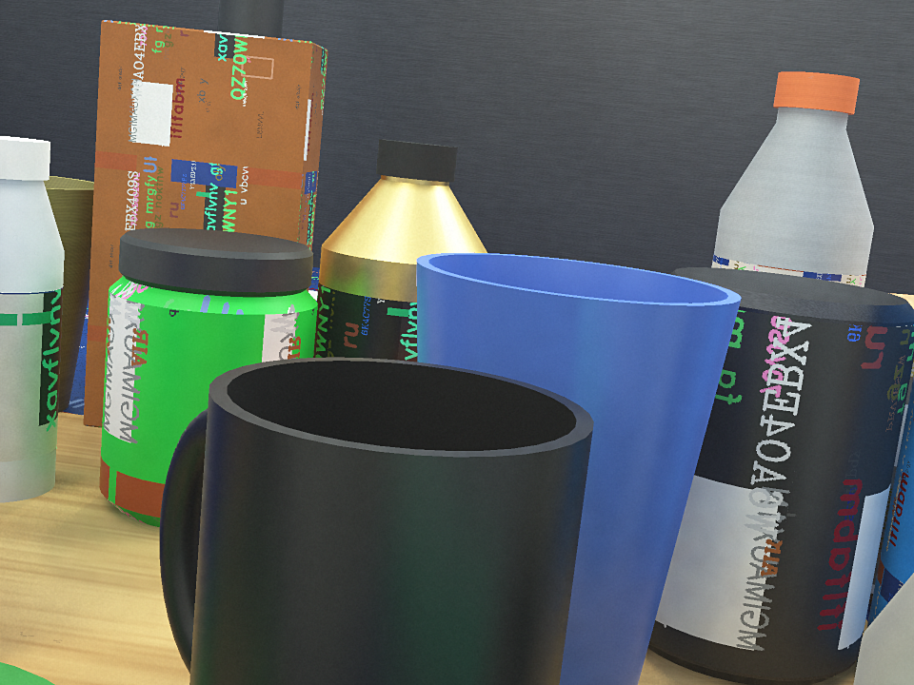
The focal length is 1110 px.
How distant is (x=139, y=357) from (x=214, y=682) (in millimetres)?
205

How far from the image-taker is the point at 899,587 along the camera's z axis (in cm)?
31.0

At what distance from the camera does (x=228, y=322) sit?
363 millimetres

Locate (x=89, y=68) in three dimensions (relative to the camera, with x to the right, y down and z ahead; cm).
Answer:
(-38.2, -28.4, 115.0)

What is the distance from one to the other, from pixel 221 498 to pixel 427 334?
3.64 inches

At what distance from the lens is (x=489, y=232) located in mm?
1046

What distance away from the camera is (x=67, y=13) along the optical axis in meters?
1.149

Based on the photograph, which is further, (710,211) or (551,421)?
(710,211)

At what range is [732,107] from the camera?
964mm

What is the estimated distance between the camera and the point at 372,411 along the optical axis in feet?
0.737

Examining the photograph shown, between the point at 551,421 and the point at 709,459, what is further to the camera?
the point at 709,459

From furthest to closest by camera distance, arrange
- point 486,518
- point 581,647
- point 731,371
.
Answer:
1. point 731,371
2. point 581,647
3. point 486,518

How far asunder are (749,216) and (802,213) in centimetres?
1.9

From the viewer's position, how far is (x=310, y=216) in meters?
0.497

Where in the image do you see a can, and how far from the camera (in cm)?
(788, 482), 29.7 cm

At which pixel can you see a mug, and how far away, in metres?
[373,526], 0.163 metres

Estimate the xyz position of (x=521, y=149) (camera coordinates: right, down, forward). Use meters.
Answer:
(0.059, -0.178, 1.026)

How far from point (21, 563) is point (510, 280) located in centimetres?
17.5

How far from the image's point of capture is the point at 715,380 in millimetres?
259
